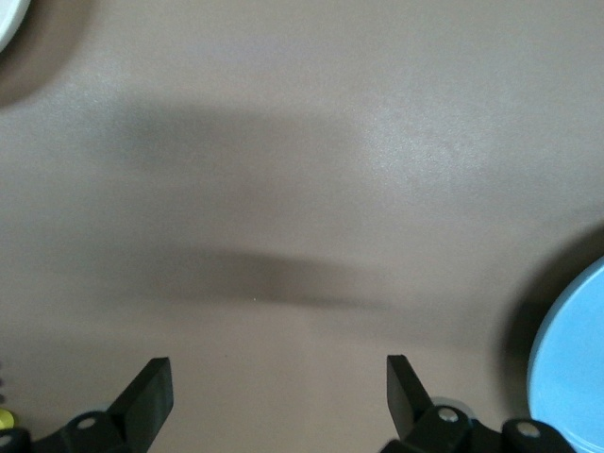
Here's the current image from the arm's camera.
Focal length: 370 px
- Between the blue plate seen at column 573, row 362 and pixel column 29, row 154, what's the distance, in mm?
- About 368 millimetres
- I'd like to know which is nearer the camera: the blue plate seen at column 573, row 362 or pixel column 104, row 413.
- Pixel column 104, row 413
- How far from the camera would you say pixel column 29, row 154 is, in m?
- About 0.218 metres
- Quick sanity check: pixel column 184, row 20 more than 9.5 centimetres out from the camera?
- Yes
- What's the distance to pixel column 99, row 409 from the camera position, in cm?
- About 25.8 centimetres
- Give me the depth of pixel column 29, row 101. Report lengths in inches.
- About 8.3 inches
